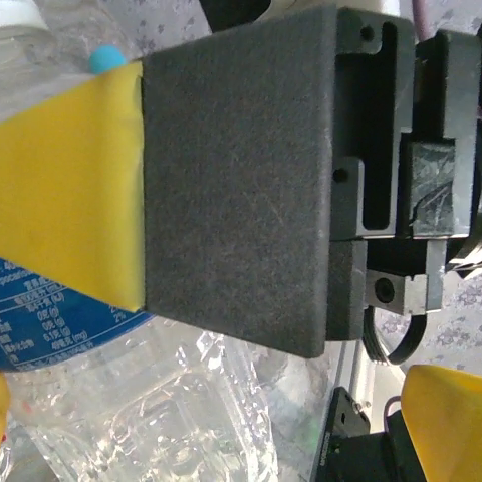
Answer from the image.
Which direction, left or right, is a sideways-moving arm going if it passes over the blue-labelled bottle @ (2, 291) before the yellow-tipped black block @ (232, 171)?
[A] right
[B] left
A
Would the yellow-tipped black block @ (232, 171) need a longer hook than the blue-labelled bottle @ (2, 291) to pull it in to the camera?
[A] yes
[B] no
B
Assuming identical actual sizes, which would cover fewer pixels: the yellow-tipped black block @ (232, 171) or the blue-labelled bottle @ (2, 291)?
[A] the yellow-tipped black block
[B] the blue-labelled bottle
B
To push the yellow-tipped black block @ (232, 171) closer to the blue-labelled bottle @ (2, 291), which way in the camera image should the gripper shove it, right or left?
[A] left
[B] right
A
